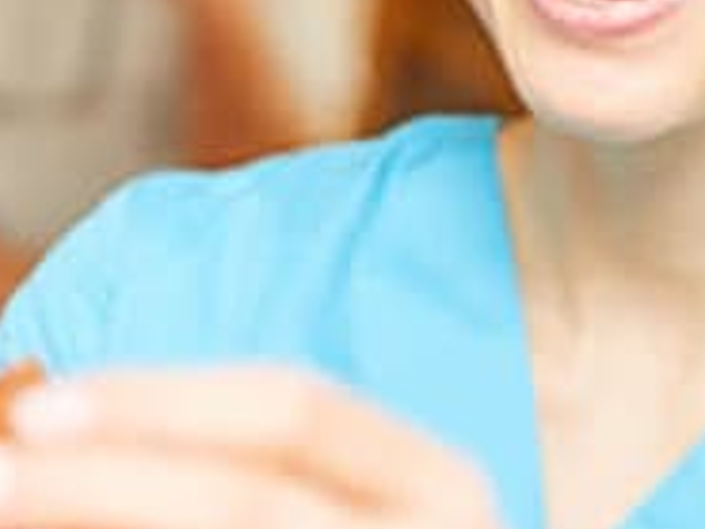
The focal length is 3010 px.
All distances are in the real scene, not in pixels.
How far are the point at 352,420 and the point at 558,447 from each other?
19 cm

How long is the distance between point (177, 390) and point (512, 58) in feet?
0.46

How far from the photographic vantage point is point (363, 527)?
393 mm

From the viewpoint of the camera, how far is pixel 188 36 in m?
1.80

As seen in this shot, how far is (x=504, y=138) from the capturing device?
61 cm

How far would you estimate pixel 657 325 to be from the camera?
578 mm

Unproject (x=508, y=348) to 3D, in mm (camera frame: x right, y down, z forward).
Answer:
(30, 16, 586)

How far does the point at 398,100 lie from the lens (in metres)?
1.53

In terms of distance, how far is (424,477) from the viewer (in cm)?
40

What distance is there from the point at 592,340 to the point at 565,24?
10cm

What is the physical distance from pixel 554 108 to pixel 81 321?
117mm

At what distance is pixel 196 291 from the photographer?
0.58 m

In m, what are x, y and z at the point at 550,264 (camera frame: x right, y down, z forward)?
(0.04, 0.00, 0.59)

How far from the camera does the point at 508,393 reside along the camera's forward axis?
580mm

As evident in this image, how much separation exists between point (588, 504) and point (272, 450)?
0.63ft

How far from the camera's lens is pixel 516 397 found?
58 centimetres

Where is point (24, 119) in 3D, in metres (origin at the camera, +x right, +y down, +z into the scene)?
(-0.20, -0.09, 1.79)
